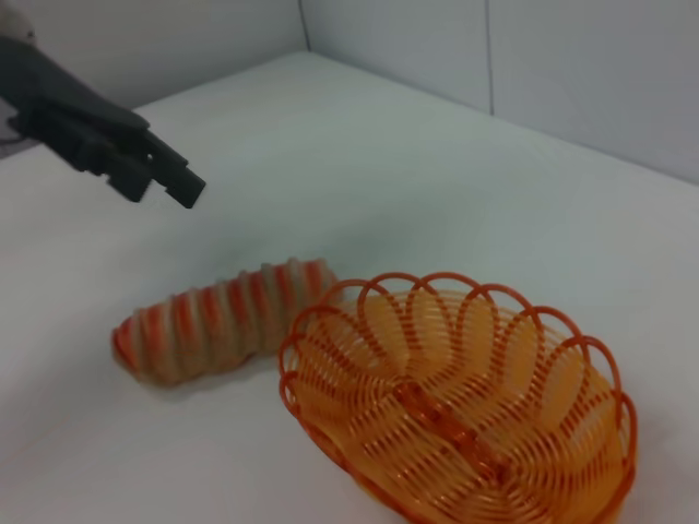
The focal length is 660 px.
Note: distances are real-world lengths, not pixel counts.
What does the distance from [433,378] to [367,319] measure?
0.06 metres

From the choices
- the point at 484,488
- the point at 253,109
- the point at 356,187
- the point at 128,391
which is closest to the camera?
the point at 484,488

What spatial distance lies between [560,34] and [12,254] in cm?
55.6

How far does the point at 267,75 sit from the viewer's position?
96.6 cm

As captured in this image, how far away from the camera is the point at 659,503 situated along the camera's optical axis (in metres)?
0.33

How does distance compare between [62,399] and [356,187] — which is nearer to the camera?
[62,399]

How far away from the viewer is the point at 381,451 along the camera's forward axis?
1.247 ft

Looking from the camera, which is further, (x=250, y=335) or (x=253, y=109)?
(x=253, y=109)

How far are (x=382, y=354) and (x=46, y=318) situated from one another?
0.30 metres

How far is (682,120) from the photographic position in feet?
1.74

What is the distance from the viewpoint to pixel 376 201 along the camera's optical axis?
61.4 cm

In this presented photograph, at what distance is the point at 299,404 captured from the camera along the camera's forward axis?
387mm

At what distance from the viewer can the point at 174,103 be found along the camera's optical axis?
0.94 m

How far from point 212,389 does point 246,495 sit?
9.4 cm

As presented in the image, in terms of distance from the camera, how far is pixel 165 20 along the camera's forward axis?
92.1 centimetres

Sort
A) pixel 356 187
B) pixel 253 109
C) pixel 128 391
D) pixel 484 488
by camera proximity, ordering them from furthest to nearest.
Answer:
pixel 253 109, pixel 356 187, pixel 128 391, pixel 484 488

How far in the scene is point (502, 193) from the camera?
588 mm

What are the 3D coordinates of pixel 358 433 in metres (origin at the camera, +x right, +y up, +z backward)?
(0.001, -0.101, -0.393)

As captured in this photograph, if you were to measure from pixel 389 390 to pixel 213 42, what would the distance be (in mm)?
719

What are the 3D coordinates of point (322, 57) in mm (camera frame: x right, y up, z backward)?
(-51, 307, -987)

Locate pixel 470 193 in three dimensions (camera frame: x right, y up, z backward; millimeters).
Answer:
(102, 63, -597)

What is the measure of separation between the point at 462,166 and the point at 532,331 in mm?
273

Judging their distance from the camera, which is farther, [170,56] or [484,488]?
[170,56]
